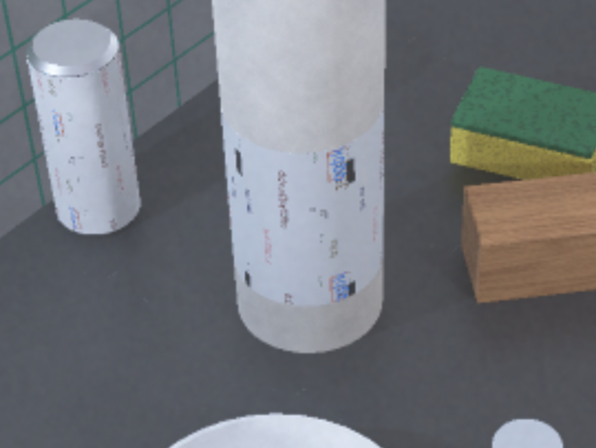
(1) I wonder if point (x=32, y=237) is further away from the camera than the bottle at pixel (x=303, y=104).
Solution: Yes.
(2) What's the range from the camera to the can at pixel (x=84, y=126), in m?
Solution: Approx. 0.959 metres.
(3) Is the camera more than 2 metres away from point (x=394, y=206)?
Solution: No.
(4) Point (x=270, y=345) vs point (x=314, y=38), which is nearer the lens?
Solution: Point (x=314, y=38).
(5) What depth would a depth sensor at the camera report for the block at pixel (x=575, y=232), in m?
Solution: Approx. 0.942 metres.
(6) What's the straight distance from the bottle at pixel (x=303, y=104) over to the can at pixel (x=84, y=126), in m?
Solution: Approx. 0.190 metres.
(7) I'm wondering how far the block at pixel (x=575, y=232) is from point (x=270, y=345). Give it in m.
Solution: Approx. 0.191 metres.
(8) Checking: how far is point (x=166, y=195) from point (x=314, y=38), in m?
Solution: Approx. 0.285 metres.
